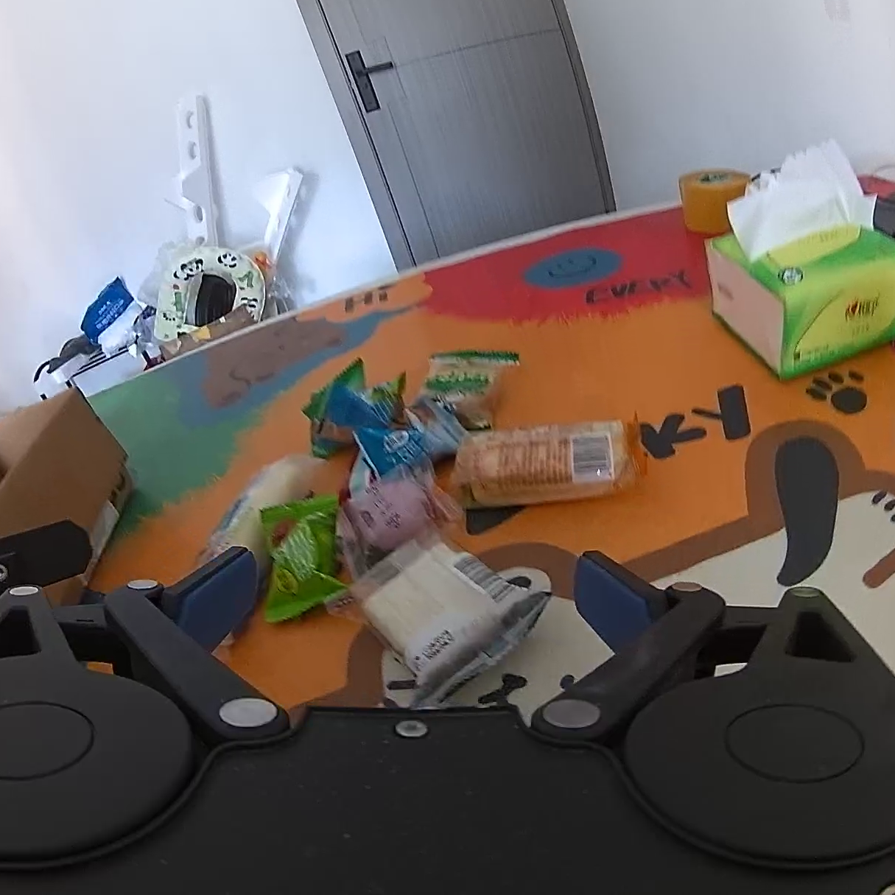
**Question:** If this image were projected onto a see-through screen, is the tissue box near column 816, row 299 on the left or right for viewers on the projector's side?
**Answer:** right

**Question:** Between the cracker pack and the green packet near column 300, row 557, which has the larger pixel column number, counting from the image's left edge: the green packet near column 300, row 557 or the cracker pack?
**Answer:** the cracker pack

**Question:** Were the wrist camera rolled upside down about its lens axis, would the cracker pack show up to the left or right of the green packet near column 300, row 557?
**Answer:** left

